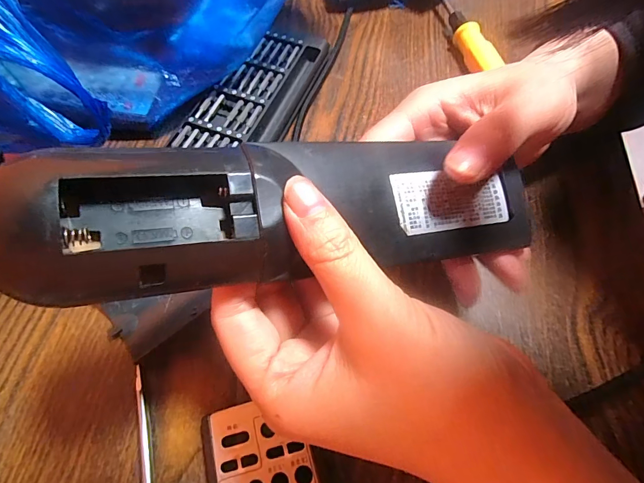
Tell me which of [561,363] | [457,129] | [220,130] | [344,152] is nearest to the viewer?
[344,152]

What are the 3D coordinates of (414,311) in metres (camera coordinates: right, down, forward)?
(0.026, 0.020, 0.110)

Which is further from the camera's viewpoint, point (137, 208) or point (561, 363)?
point (561, 363)

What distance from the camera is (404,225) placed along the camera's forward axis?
145 mm

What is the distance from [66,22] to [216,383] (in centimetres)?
21.8

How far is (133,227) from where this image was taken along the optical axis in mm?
112

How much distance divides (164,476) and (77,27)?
24.4cm

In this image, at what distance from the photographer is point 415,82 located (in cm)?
30.1

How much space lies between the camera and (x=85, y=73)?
0.807 ft

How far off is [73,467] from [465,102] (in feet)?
0.76

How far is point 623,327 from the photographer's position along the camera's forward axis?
21.3 centimetres

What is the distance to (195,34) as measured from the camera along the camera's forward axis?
0.24 metres

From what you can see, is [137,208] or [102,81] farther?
[102,81]

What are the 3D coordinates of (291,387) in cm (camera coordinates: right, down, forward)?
(-1.0, 4.5, 11.6)

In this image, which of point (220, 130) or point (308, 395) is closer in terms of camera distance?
point (308, 395)

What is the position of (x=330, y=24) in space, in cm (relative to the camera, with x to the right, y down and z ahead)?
(0.6, -18.5, 32.5)

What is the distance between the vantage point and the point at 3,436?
6.35 inches

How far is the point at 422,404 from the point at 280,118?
0.21m

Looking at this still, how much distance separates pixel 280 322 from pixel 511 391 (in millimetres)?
74

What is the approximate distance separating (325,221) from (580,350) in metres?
0.17

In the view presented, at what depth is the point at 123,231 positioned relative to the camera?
4.35 inches

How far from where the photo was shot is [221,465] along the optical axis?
15.6 cm

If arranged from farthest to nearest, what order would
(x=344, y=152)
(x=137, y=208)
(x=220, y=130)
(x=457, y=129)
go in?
(x=220, y=130) > (x=457, y=129) > (x=344, y=152) > (x=137, y=208)
